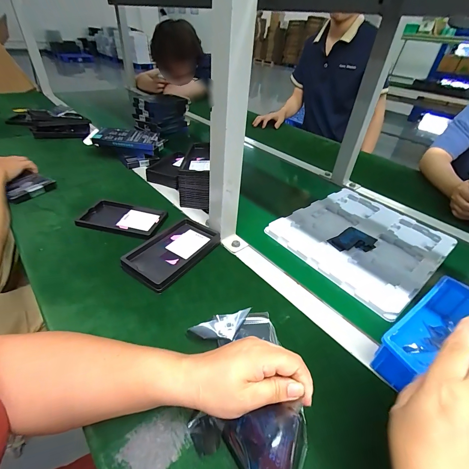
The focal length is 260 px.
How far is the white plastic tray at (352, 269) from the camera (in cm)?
55.7
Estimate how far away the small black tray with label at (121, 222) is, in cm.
54.2
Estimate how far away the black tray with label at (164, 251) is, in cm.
46.7
